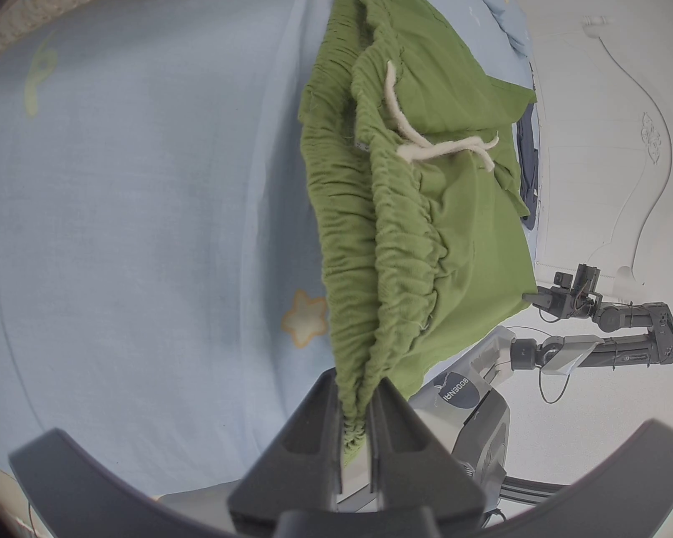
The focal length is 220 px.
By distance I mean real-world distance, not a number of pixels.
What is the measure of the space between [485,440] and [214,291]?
342 mm

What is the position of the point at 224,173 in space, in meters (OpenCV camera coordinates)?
(-0.055, -0.046, 0.093)

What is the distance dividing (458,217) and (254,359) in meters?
0.148

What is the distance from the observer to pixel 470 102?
0.132m

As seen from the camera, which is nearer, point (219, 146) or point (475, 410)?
point (219, 146)

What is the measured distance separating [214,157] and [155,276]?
0.204 feet

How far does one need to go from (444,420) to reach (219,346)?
27.7 centimetres

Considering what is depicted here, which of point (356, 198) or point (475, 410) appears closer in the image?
point (356, 198)

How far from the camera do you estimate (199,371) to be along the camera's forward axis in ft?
0.332

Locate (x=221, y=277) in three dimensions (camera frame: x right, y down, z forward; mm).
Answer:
(-58, 5, 103)

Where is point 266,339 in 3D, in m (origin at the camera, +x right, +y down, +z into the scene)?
(-0.041, 0.041, 0.121)

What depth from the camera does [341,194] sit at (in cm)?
8.8

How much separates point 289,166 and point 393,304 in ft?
0.294

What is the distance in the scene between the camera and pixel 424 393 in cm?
26.3

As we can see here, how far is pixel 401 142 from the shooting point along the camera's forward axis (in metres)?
0.108

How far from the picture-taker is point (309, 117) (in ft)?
0.287

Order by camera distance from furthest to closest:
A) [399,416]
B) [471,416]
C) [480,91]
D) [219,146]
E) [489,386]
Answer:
[489,386] → [471,416] → [480,91] → [219,146] → [399,416]

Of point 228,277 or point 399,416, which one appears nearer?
point 399,416

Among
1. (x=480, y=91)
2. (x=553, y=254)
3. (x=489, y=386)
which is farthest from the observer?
(x=553, y=254)

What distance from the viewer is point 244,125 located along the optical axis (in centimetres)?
9.2

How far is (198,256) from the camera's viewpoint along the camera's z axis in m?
0.094

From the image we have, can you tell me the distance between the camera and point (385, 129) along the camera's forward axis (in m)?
0.093

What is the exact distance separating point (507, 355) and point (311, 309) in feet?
1.854
